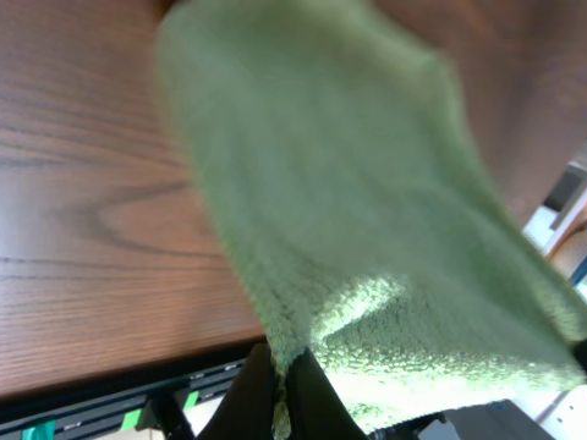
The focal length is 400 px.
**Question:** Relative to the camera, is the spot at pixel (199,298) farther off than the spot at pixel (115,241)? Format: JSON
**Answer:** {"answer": true}

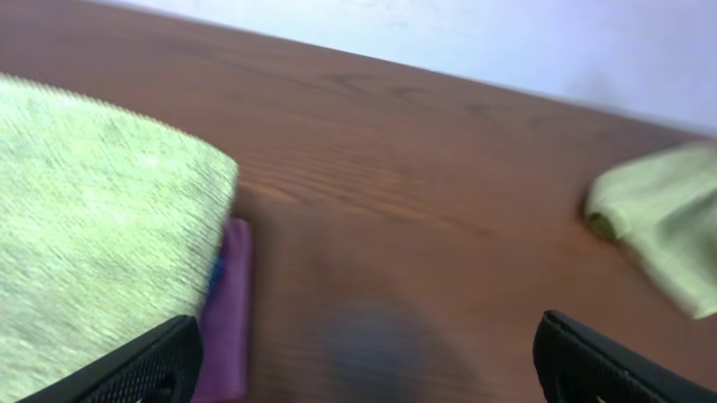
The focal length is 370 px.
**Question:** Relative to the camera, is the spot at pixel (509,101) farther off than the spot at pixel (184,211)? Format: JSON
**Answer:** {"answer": true}

